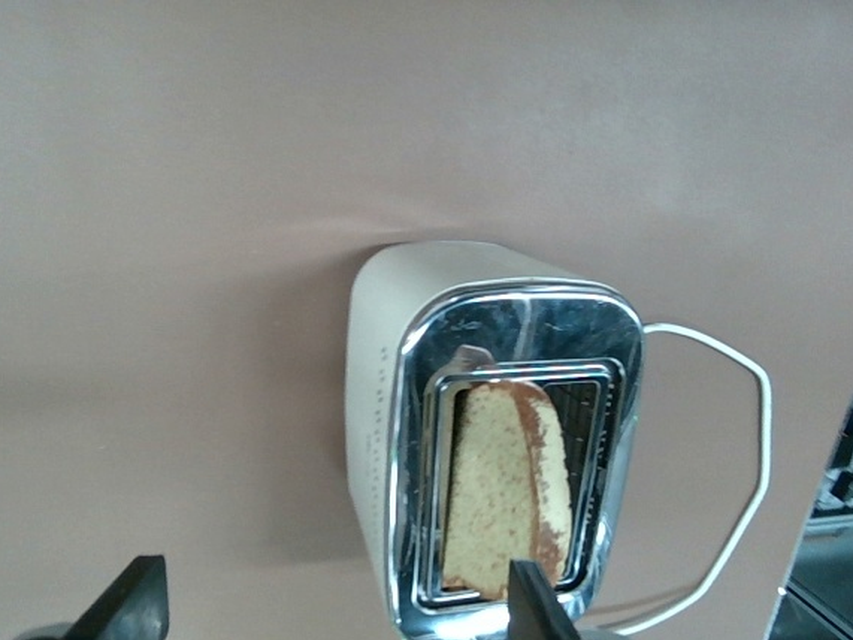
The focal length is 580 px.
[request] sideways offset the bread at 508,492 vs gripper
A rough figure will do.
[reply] right: 7 cm
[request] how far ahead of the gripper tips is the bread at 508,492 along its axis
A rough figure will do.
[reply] about 11 cm
